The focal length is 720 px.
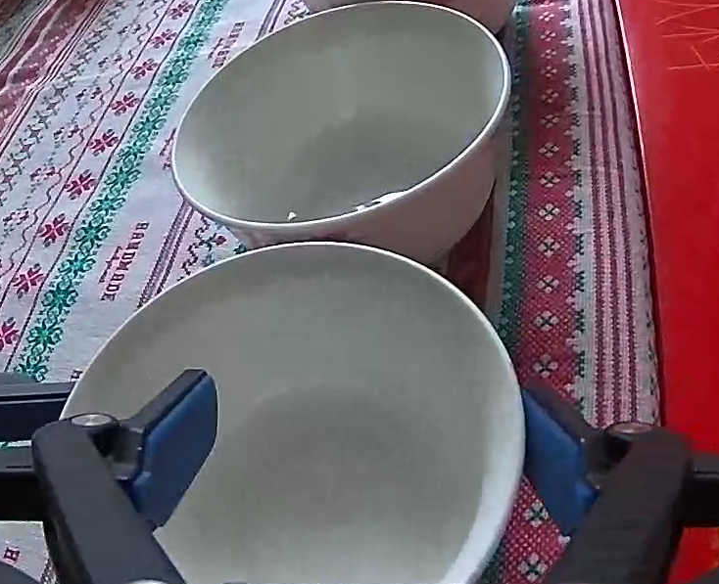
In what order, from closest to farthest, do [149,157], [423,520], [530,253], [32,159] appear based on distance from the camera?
[423,520] < [530,253] < [149,157] < [32,159]

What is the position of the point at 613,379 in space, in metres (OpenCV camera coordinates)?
(0.071, 0.025, 0.195)

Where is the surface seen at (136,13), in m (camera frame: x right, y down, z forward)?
(-0.140, -0.171, 0.415)

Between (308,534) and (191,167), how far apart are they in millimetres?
123

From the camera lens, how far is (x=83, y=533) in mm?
68

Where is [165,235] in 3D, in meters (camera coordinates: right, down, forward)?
(-0.078, -0.022, 0.284)

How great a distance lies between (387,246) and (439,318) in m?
0.051

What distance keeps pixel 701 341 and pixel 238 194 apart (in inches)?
6.25

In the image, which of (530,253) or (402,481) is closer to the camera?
(402,481)

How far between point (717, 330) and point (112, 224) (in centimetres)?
23.8

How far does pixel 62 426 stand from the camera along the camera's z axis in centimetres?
9.4

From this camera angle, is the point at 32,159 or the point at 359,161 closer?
the point at 359,161

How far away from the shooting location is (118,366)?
165 mm

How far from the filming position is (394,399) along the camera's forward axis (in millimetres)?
160

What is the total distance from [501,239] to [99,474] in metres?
0.178

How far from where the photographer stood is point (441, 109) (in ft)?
0.797

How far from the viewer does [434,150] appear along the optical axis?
25.0 cm

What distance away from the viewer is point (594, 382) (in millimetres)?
196

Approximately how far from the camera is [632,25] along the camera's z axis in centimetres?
29.7

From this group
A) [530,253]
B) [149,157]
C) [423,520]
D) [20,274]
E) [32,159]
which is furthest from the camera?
[32,159]

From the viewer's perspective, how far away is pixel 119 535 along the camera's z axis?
2.72 inches

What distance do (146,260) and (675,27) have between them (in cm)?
24.9

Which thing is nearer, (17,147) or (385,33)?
(385,33)
